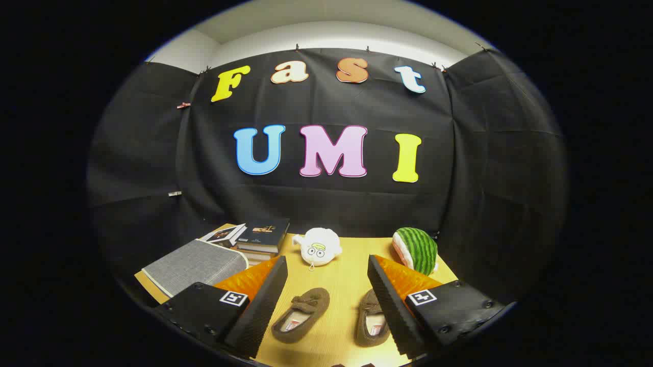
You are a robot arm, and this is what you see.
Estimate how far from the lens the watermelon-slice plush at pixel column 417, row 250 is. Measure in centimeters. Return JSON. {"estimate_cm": 47.5}
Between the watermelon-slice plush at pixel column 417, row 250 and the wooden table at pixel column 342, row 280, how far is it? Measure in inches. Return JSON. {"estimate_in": 11.2}
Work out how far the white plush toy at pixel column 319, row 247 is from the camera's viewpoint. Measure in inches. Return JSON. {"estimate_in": 23.4}
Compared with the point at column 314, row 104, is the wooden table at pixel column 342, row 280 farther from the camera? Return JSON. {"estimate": false}
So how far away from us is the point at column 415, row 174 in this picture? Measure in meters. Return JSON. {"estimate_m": 0.919}
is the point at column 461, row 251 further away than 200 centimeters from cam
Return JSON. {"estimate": false}
